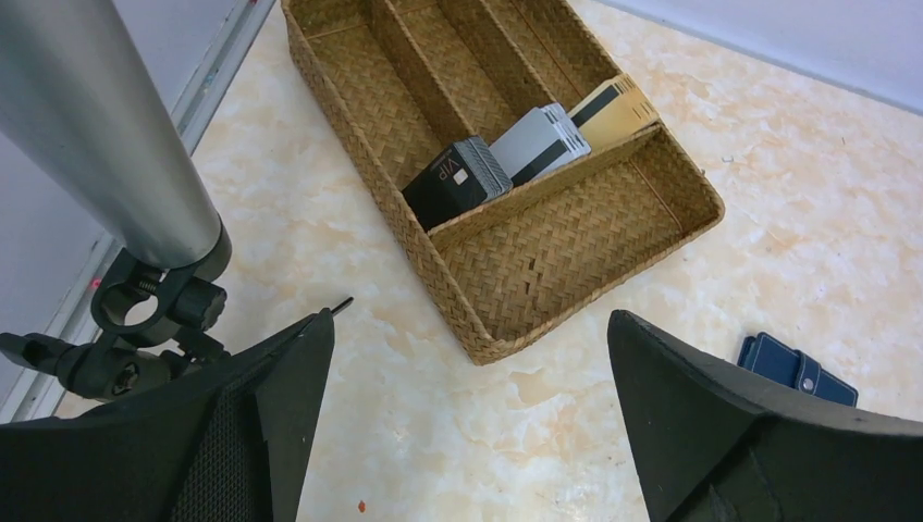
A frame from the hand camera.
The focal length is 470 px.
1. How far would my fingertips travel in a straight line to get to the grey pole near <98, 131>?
11.1 cm.
